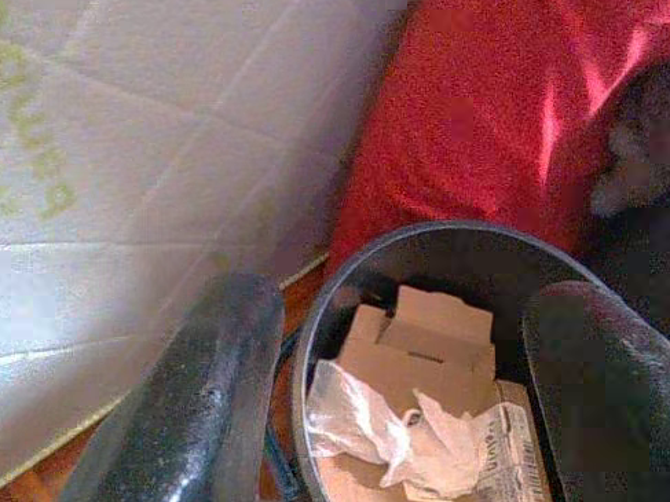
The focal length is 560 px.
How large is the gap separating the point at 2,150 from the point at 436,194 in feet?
1.028

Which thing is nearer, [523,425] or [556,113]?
[556,113]

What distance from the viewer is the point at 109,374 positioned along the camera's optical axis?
0.556 m

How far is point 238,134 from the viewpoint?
389 mm

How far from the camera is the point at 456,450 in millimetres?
476

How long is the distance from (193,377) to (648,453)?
54mm

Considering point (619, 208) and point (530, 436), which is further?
point (619, 208)

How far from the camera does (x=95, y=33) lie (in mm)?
248

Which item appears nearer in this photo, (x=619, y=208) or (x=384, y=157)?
(x=384, y=157)

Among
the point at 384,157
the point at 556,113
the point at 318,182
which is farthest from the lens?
the point at 318,182

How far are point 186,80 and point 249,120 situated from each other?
7.7 centimetres

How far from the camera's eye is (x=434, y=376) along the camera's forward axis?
508 mm

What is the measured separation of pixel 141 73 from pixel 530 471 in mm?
426

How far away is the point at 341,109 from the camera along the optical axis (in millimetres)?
465

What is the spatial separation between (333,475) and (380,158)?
0.866ft

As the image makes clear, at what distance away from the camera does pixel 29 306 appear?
37.5 cm

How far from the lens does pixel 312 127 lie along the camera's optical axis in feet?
1.501

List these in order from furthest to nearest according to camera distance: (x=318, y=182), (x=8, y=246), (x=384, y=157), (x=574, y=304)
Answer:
(x=318, y=182)
(x=384, y=157)
(x=8, y=246)
(x=574, y=304)

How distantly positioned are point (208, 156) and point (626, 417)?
0.351 m

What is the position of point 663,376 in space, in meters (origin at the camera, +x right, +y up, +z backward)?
(0.040, -0.015, -0.064)

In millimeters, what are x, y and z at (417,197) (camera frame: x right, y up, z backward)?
(71, 46, -475)

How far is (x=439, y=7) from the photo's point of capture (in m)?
0.369

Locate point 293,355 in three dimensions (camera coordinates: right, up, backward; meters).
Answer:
(-0.028, -0.071, -0.376)
